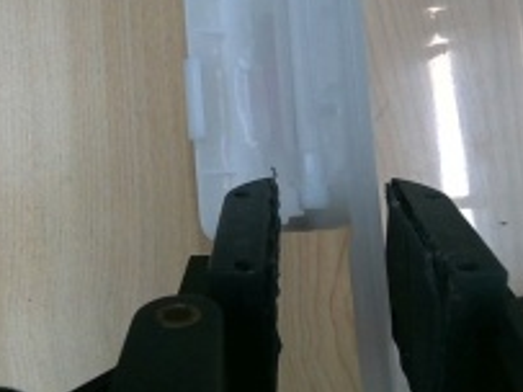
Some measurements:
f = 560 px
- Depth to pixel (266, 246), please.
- about 8.2 cm
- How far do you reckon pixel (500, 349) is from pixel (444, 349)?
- about 0.8 cm
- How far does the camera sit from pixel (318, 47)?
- about 8.3 cm
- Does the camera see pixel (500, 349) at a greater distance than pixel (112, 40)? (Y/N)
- N
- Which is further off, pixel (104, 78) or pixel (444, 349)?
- pixel (104, 78)
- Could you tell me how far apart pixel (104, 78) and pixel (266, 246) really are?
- about 13.2 cm
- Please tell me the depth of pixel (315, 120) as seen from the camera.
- about 7.3 cm
